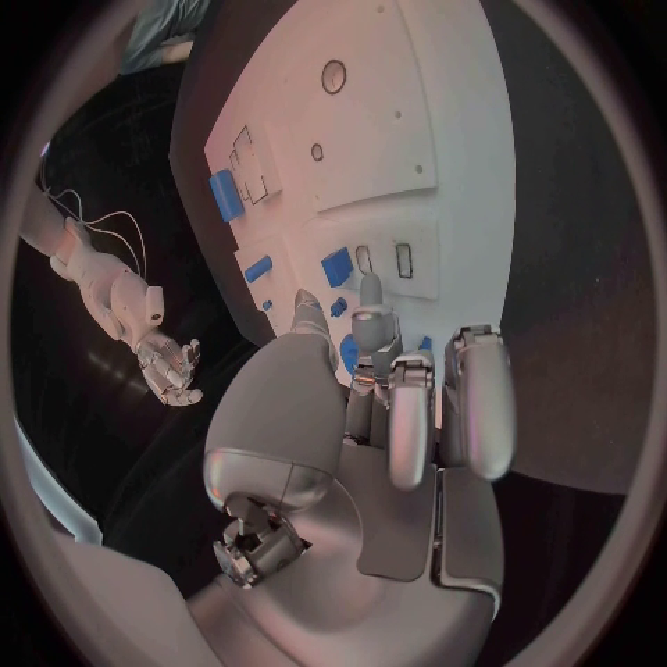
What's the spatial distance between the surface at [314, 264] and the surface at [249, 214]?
12.4 cm.
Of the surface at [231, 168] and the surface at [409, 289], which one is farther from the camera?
The surface at [231, 168].
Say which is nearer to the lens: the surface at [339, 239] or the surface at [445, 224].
The surface at [445, 224].
